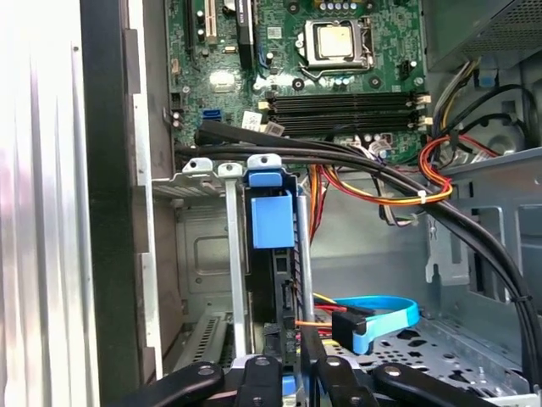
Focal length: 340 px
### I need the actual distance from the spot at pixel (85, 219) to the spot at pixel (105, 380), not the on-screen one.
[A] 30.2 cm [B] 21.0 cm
[B] 21.0 cm

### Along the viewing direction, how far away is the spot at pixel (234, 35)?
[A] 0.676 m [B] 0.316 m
[B] 0.316 m

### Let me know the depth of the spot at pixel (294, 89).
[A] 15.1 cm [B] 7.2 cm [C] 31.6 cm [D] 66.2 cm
[C] 31.6 cm

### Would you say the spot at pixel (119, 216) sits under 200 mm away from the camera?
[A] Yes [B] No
[A] Yes

